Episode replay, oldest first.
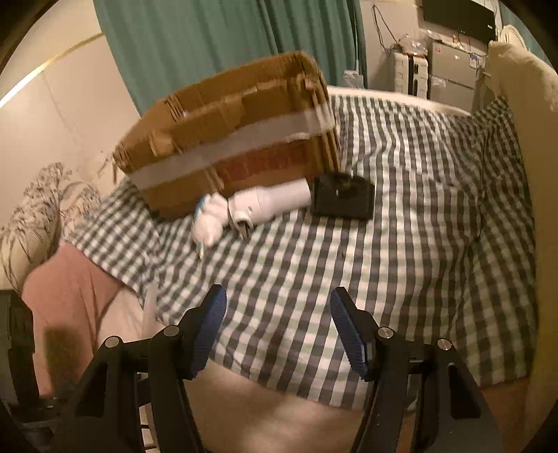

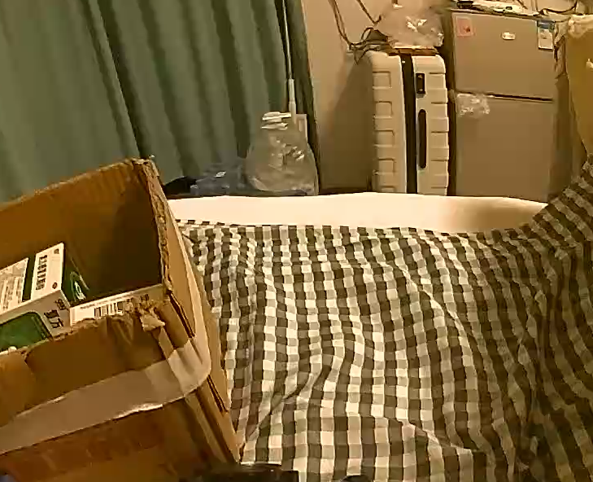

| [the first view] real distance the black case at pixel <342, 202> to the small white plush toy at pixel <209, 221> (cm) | 15.2 |
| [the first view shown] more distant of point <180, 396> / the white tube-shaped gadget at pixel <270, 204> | white tube-shaped gadget at pixel <270, 204> |
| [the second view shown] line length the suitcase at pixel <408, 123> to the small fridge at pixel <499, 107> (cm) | 34.2 |
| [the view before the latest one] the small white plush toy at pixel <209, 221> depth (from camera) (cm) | 24.2 |
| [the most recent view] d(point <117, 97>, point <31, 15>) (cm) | 61.1 |
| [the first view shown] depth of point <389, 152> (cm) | 28.2 |
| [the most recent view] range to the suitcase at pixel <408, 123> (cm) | 171.2 |
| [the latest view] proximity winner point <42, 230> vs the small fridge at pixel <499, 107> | point <42, 230> |
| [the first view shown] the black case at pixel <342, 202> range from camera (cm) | 22.8 |
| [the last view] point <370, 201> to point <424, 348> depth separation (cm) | 23.0 |
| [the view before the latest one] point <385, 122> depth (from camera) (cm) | 32.6 |
